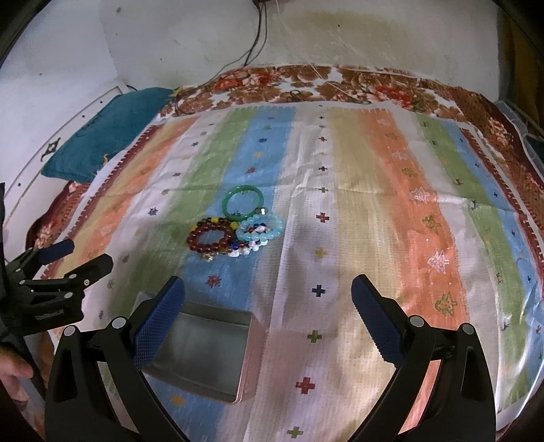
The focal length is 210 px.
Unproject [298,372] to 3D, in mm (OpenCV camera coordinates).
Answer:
(28, 160, 181)

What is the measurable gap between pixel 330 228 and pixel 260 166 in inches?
7.90

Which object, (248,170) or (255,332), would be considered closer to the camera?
(255,332)

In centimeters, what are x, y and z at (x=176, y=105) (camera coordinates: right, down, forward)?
(-42.7, -52.2, 76.2)

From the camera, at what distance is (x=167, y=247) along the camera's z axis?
0.319 meters

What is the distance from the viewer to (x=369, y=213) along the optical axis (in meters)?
0.299

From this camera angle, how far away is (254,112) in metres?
0.591

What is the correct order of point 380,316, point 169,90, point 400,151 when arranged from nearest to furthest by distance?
point 380,316, point 400,151, point 169,90

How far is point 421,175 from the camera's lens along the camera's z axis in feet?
1.125

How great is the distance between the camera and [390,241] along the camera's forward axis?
267 millimetres

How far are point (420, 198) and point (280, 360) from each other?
0.340 meters

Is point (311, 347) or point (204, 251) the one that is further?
point (204, 251)

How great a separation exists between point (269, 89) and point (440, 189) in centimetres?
68.2

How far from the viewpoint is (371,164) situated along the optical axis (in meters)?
0.370

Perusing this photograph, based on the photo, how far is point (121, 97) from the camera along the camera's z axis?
740 mm

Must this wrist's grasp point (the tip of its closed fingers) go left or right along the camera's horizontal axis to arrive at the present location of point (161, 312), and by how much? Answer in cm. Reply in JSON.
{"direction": "left", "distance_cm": 5.2}

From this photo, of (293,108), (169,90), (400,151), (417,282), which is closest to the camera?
(417,282)

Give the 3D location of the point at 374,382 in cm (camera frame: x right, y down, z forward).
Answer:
(11.2, 17.5, 15.8)

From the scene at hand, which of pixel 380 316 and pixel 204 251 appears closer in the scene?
pixel 380 316

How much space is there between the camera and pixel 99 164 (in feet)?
1.778

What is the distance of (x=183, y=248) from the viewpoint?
31.8 centimetres

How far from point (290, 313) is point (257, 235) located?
11.5 cm

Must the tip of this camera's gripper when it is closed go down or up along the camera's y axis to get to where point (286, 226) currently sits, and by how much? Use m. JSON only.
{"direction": "up", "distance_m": 0.030}

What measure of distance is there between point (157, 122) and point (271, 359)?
0.924 meters

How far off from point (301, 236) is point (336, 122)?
0.370 metres

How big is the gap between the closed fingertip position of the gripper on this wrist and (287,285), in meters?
0.133

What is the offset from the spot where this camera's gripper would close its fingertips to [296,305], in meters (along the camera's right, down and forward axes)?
(0.028, 0.063, 0.106)
